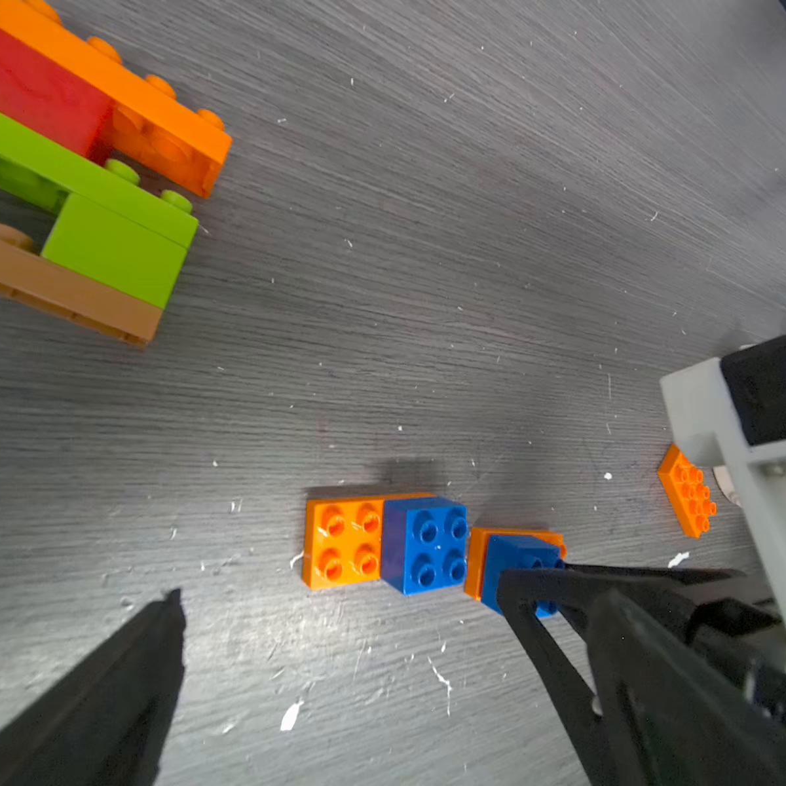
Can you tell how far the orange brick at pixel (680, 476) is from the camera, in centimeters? 32.2 centimeters
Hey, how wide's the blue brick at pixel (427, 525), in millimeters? 36 millimeters
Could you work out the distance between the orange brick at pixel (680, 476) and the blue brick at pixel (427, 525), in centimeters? 25.0 centimeters
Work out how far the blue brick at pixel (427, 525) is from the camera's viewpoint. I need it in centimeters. 17.6 centimeters
